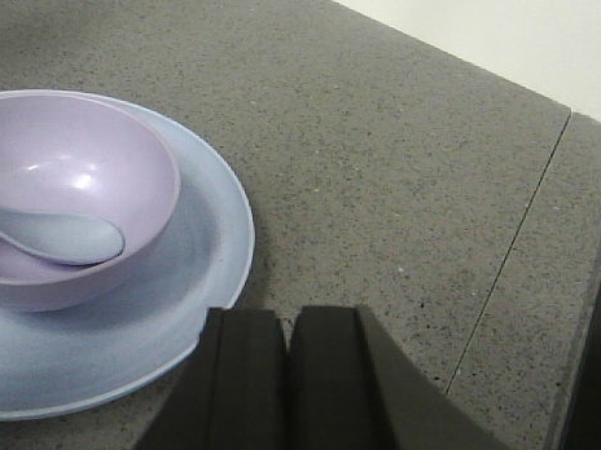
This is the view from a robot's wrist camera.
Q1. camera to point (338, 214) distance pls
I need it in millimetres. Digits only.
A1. 433

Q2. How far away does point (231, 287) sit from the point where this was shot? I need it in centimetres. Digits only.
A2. 33.5

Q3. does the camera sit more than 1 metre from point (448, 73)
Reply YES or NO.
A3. NO

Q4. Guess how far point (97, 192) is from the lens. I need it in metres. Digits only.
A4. 0.385

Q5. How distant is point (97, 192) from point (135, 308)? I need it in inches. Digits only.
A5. 3.4

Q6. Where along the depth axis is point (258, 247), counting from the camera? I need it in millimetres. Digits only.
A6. 396

